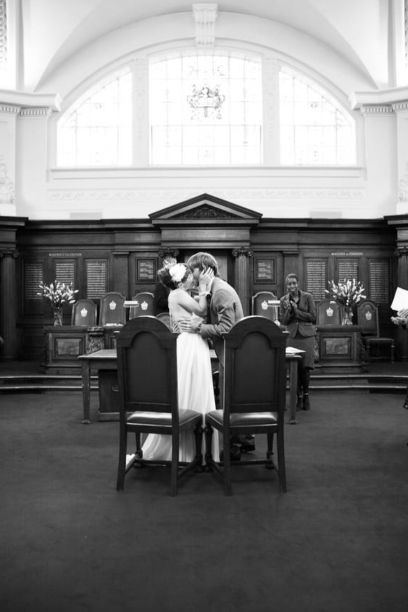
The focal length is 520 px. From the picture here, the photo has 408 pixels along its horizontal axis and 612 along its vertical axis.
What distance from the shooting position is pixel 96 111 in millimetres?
12126

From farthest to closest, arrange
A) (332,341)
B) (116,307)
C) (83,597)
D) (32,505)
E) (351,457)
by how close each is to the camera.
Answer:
(116,307) → (332,341) → (351,457) → (32,505) → (83,597)

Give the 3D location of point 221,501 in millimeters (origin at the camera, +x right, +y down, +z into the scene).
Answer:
(116, 1263, 3376)

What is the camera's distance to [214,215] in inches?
424

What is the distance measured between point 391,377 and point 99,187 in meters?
7.29

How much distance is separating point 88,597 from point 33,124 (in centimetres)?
1127

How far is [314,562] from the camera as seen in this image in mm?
2492

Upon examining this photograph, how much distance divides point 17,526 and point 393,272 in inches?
393

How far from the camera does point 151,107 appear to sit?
39.5 ft

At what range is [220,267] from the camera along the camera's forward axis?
11293 mm

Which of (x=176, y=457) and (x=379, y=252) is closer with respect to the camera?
(x=176, y=457)

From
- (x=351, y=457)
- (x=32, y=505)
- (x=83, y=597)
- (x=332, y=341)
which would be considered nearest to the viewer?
(x=83, y=597)

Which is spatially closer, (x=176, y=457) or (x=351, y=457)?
(x=176, y=457)

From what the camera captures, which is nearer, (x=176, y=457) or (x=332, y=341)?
(x=176, y=457)

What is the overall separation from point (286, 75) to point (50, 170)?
19.2 ft

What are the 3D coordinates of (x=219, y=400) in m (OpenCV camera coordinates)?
(0.14, 0.81, 4.52)

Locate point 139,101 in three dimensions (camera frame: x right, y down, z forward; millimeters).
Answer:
(-1455, -4642, 11958)

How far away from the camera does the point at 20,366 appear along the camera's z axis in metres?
10.1

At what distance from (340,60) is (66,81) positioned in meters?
6.28

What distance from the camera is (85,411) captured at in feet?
19.5

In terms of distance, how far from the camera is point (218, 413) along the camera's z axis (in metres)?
3.70

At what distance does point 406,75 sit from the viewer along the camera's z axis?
11495mm

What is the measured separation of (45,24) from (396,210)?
27.9 ft
